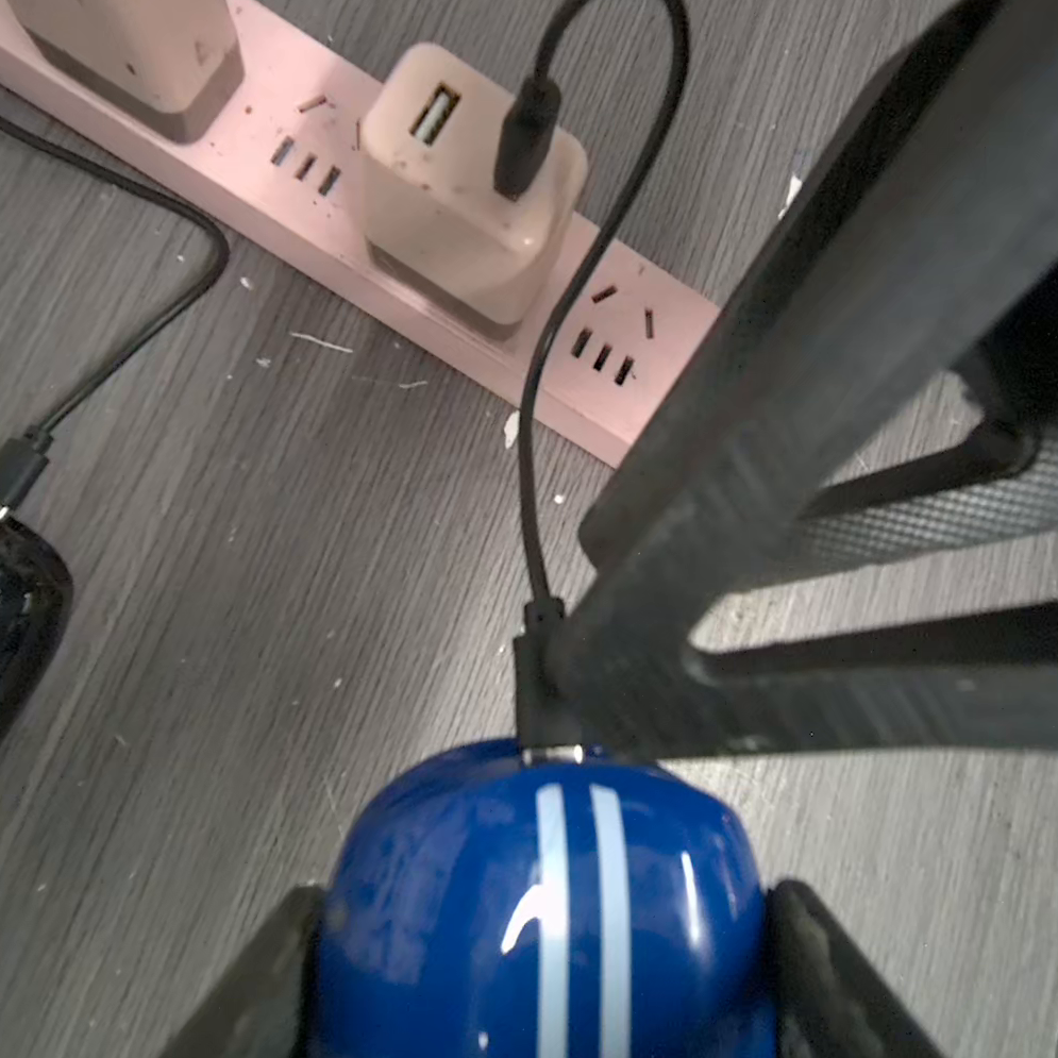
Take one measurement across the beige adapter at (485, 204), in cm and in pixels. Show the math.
Physical size ≈ 4.4 cm
Edge pixels: (361, 125), (558, 251)
Apparent size = sqrt((558 - 361)^2 + (251 - 125)^2) = 234 px
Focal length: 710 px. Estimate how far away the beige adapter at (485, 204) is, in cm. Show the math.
Distance = focal length * physical size / apparent size = 710 * 4.4 / 234 = 13.4 cm
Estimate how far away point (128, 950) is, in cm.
16.4
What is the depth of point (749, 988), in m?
0.071
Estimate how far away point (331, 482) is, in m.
0.191
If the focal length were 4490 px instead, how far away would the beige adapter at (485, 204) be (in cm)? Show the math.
Distance = focal length * physical size / apparent size = 4490 * 4.4 / 234 = 84.4 cm
